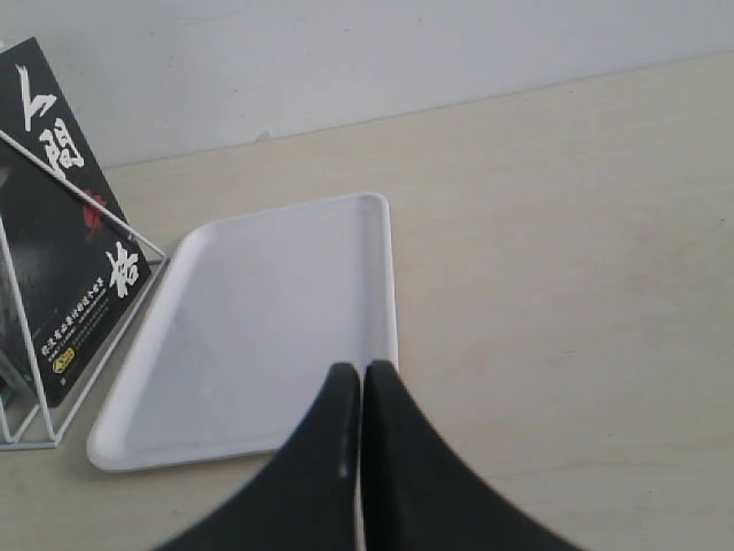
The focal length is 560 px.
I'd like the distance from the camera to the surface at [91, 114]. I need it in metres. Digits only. 0.711
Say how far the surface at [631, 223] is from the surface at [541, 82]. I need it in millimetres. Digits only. 292
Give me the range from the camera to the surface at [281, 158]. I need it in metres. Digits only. 0.659
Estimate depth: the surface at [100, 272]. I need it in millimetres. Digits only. 446
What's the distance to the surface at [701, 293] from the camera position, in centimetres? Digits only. 35.1
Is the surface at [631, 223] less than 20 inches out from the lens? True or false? True
